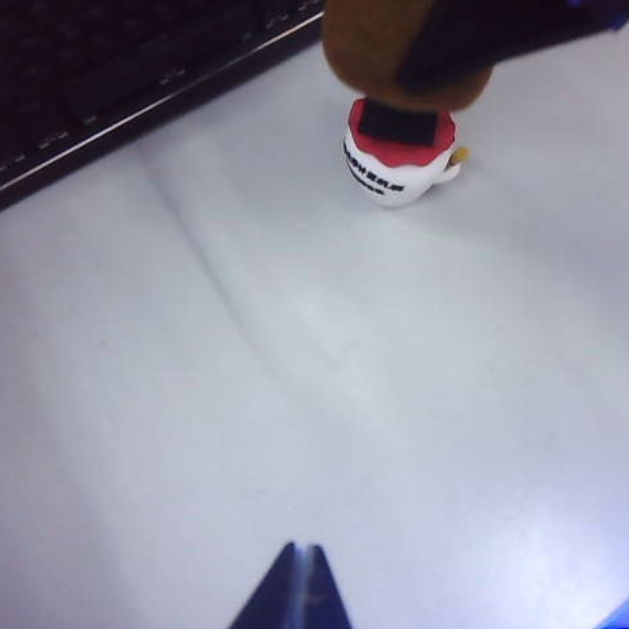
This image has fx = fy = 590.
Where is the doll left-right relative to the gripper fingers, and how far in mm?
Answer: right by 24 millimeters
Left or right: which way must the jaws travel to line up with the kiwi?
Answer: right
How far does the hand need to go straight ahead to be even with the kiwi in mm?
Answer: 177 millimeters
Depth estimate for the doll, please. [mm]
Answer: 277 millimeters
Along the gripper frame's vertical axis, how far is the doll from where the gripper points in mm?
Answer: up by 11 millimeters
